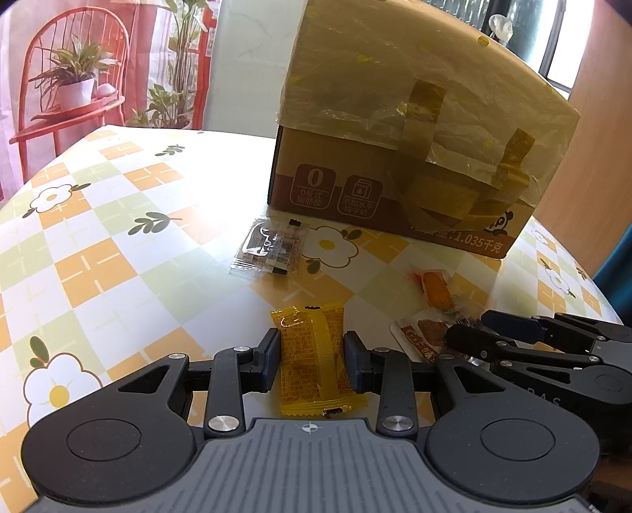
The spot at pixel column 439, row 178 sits 23cm from the camera.
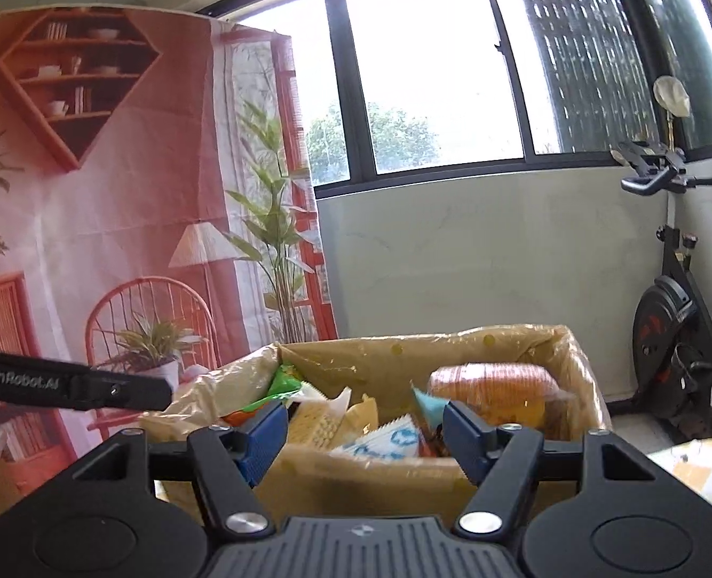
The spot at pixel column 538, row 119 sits 162cm from the camera.
